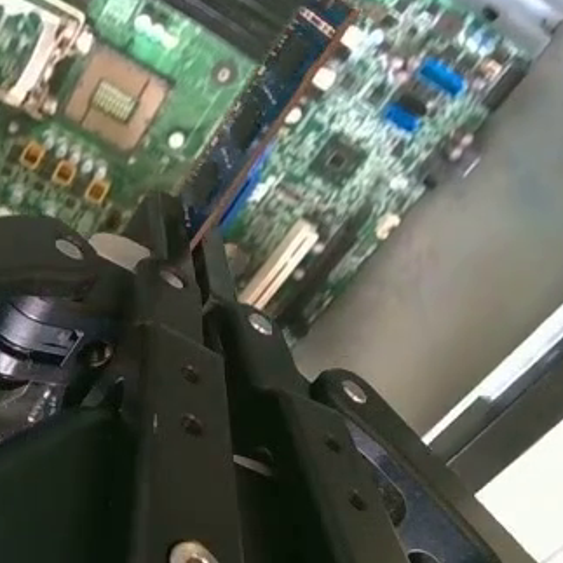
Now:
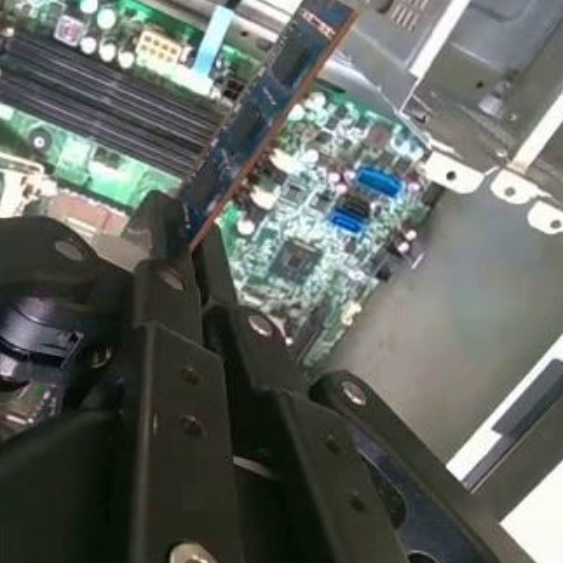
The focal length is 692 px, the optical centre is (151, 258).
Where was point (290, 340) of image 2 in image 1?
[320, 247]
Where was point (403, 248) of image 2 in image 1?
[455, 155]
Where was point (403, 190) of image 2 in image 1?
[464, 91]
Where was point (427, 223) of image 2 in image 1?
[484, 131]
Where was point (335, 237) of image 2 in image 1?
[384, 138]
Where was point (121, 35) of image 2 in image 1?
out of view
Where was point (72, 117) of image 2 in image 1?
out of view
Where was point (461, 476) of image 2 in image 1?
[543, 350]
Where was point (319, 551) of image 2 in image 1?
on the gripper
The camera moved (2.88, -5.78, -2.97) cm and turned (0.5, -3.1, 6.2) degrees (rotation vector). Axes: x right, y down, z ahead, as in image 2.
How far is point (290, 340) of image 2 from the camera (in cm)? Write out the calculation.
Same point in image 1: (320, 247)
Lens distortion: small
Without the rotation = (320, 247) rotated by (-0.5, 3.1, -6.2) degrees = (358, 232)
Disparity in y = 232 - 340 = -108 px
Pixels from centre = 232 - 258 = -26 px
Depth = (focal length * move down - pixels from centre * move ahead) / disparity = (692 * (-5.78) - (-26) * (-2.97)) / (-108) = (-3999.76 - 77.22) / (-108) = -4076.98 / (-108) = 37.7 cm
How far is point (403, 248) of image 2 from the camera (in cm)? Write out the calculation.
Same point in image 1: (455, 155)
Lens distortion: small
Without the rotation = (455, 155) rotated by (-0.5, 3.1, -6.2) degrees = (487, 124)
Disparity in y = 124 - 248 = -124 px
Pixels from centre = 124 - 258 = -134 px
Depth = (focal length * move down - pixels from centre * move ahead) / disparity = (692 * (-5.78) - (-134) * (-2.97)) / (-124) = (-3999.76 - 397.98) / (-124) = -4397.74 / (-124) = 35.5 cm
